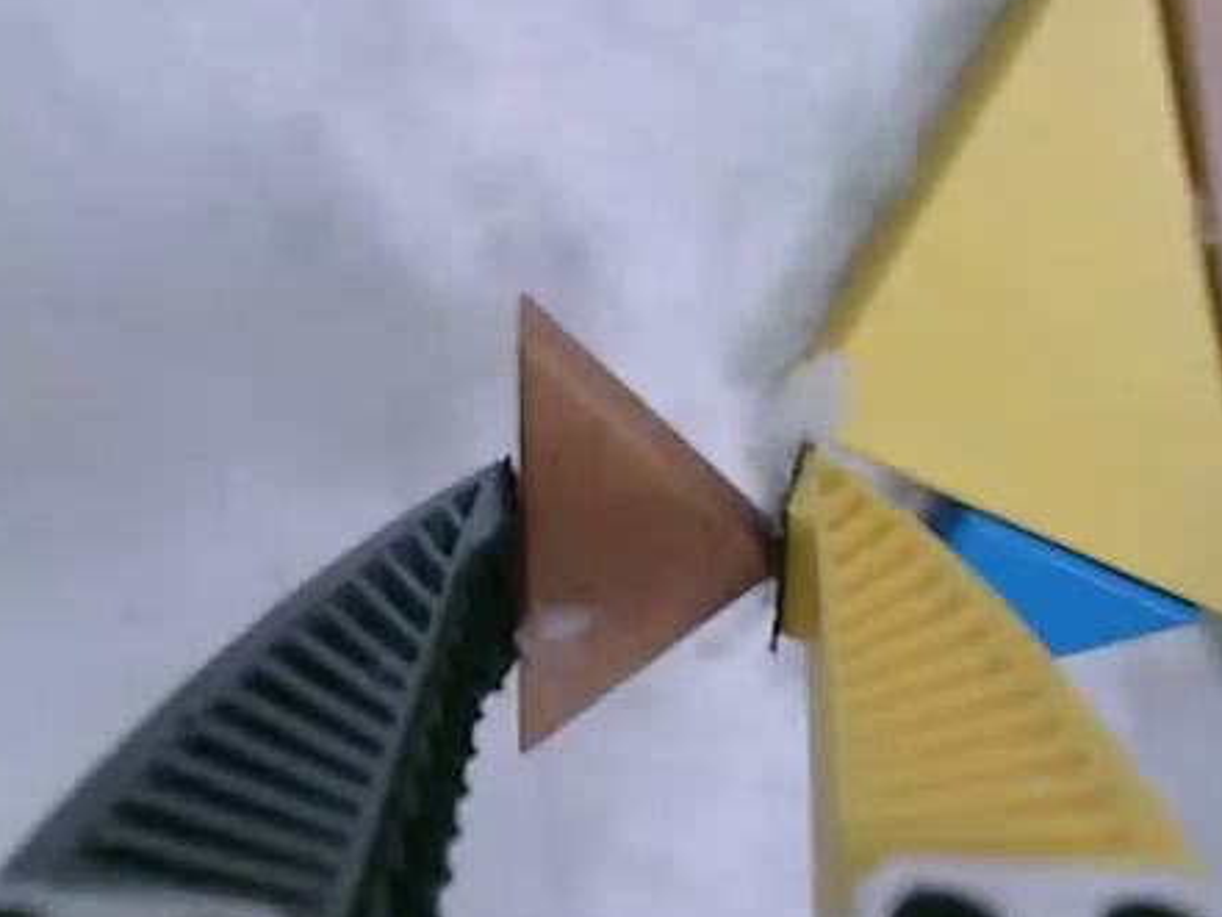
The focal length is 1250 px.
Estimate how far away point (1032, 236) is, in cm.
13.8
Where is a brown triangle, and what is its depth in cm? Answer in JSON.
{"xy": [594, 591], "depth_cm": 11.7}
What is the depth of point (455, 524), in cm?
11.5
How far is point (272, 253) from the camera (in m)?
0.150
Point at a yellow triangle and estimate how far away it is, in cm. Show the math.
Location: (1051, 347)
Edge pixels: (838, 311), (1203, 243)
Size in pixels = sqrt((1203 - 838)^2 + (311 - 243)^2) = 371 px
Actual size ≈ 4.1 cm
Depth = focal length * actual size / size in pixels = 1250 * 4.1 / 371 = 13.8 cm
